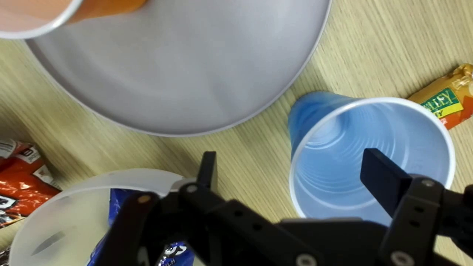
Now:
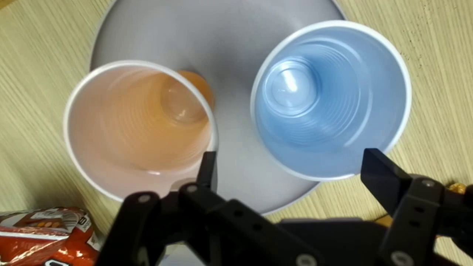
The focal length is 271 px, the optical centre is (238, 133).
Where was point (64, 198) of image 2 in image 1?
[7, 131]
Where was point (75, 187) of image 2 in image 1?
[16, 116]
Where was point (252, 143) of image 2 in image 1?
[214, 38]
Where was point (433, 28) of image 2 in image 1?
out of view
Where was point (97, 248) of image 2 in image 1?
[47, 181]
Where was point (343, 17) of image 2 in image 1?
out of view
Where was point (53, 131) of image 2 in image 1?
out of view
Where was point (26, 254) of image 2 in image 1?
out of view
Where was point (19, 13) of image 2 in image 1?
out of view
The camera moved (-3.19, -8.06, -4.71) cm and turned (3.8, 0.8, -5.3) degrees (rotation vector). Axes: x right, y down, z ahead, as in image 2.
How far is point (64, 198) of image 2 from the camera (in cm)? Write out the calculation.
Same point in image 1: (7, 131)
Lens distortion: small
With the camera's turn undone = (7, 131) rotated by (-3.8, -0.8, 5.3) degrees = (1, 127)
Disparity in y = 127 - 198 = -71 px
Pixels from centre = 127 - 133 = -6 px
Depth = (focal length * move down - pixels from centre * move ahead) / disparity = (271 * (-8.06) - (-6) * (-4.71)) / (-71) = (-2184.26 - 28.26) / (-71) = -2212.52 / (-71) = 31.2 cm
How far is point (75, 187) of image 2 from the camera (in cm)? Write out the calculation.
Same point in image 1: (16, 116)
Lens distortion: small
With the camera's turn undone = (16, 116) rotated by (-3.8, -0.8, 5.3) degrees = (12, 113)
Disparity in y = 113 - 187 = -74 px
Pixels from centre = 113 - 133 = -20 px
Depth = (focal length * move down - pixels from centre * move ahead) / disparity = (271 * (-8.06) - (-20) * (-4.71)) / (-74) = (-2184.26 - 94.2) / (-74) = -2278.46 / (-74) = 30.8 cm
